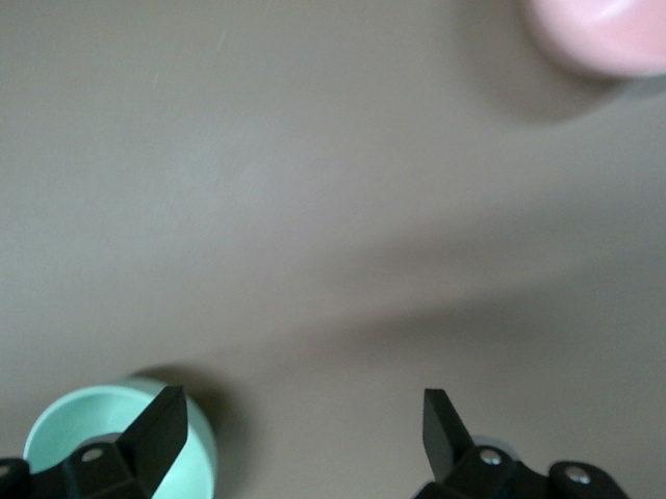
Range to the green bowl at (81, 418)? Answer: 29.4 centimetres.
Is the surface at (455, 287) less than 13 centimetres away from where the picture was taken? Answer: No.
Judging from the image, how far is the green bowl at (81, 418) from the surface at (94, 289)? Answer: 9.7 centimetres.
